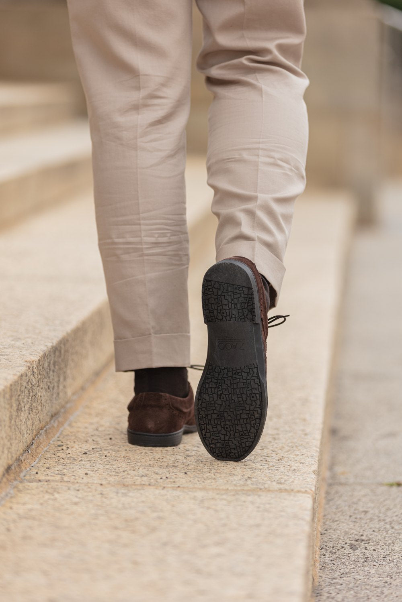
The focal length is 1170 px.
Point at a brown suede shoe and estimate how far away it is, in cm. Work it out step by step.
Location: (233, 360)
Opposite edges: (231, 460), (236, 256)
Apparent span = √((236 - 231)² + (460 - 256)²) = 204 px
True span ≈ 28.3 cm
Depth = focal length × true span / apparent span = 1170 × 28.3 / 204 = 162.3 cm
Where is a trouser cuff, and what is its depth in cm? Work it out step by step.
Location: (152, 351)
Opposite edges: (114, 356), (189, 347)
Apparent span = √((189 - 114)² + (356 - 347)²) = 76 px
True span ≈ 11.3 cm
Depth = focal length × true span / apparent span = 1170 × 11.3 / 76 = 174.0 cm
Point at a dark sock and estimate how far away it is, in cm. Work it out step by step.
Location: (162, 381)
Opposite edges: (134, 379), (188, 381)
Apparent span = √((188 - 134)² + (381 - 379)²) = 54 px
True span ≈ 8.2 cm
Depth = focal length × true span / apparent span = 1170 × 8.2 / 54 = 177.7 cm
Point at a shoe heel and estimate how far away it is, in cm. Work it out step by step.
Location: (154, 439)
Opposite edges: (127, 438), (181, 439)
Apparent span = √((181 - 127)² + (439 - 438)²) = 54 px
True span ≈ 8.3 cm
Depth = focal length × true span / apparent span = 1170 × 8.3 / 54 = 179.8 cm
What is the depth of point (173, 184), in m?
1.755
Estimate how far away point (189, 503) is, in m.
1.592
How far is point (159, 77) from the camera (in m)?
1.710
